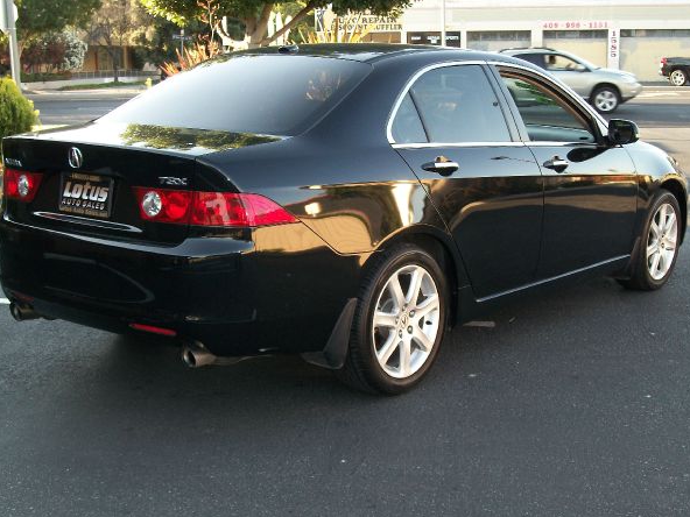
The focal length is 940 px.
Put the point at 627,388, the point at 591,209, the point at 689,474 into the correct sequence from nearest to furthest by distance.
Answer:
the point at 689,474 → the point at 627,388 → the point at 591,209

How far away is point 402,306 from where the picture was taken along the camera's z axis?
4643 millimetres

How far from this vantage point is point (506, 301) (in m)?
5.31

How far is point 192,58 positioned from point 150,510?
11366mm

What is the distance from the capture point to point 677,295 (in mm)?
6665

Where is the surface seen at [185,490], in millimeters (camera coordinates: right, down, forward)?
(-622, 908, 3679)

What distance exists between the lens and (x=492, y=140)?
17.0ft

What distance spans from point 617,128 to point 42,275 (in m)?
3.62

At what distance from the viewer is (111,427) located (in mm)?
4326

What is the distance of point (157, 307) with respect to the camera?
4013 millimetres

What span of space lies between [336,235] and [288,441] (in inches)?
37.1

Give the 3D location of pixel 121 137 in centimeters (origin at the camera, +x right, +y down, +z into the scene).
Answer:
(-104, -56, 438)

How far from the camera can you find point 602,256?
603cm

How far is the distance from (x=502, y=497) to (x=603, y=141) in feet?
10.1

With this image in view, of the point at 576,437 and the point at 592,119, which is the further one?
the point at 592,119

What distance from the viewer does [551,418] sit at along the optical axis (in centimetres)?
440

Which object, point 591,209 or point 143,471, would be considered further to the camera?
point 591,209

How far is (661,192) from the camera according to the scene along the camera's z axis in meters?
6.54

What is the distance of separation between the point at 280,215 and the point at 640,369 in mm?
2303

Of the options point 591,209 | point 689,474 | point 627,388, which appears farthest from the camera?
point 591,209

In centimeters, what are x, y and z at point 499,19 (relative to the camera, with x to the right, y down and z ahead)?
(865, -1342, 5268)

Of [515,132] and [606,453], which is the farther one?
[515,132]

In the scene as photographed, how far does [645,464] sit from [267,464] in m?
1.57
